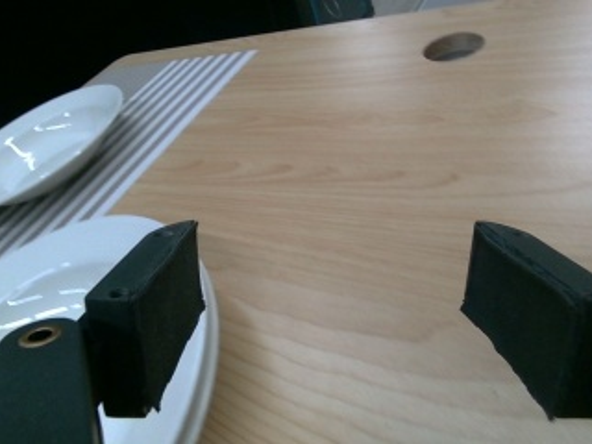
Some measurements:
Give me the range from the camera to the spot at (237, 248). ~25.9 cm
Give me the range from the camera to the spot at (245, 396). ~18.9 cm
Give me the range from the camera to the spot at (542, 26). ~30.8 cm
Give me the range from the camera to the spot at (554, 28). ~30.1 cm
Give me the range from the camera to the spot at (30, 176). ~44.7 cm
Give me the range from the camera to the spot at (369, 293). ~20.5 cm
